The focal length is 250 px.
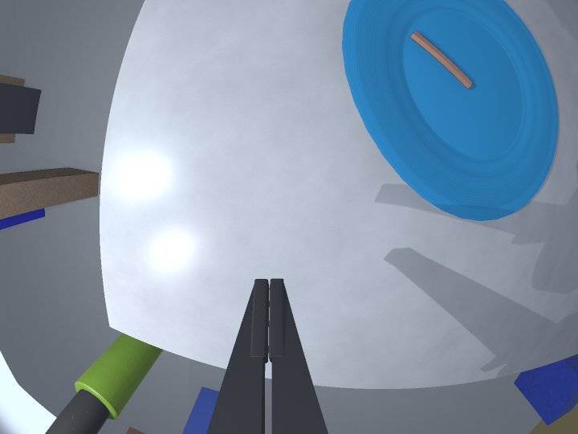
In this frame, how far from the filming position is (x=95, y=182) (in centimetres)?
107.1

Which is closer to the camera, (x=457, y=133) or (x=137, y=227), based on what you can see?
(x=457, y=133)

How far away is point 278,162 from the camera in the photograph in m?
0.182

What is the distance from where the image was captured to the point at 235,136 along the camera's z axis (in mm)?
179

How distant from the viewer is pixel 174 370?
1.322 metres

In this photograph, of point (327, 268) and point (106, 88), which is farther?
point (106, 88)

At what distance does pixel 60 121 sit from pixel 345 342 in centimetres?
182.0

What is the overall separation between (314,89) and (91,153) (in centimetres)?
144.1

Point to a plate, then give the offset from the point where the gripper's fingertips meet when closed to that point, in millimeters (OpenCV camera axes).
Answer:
[444, 120], offset (133, -109, 44)

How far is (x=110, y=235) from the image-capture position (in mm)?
201

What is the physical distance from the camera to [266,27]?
0.161 m

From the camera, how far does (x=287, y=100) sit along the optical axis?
173 mm

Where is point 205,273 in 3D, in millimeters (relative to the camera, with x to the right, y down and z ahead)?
(-71, 48, 202)

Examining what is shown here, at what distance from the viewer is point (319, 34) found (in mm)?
160

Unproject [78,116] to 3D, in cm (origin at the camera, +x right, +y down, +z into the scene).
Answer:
(-122.0, -58.3, 102.4)

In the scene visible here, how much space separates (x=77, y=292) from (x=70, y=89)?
1321mm

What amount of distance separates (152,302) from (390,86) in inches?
10.95

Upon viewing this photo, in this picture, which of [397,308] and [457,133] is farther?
[397,308]
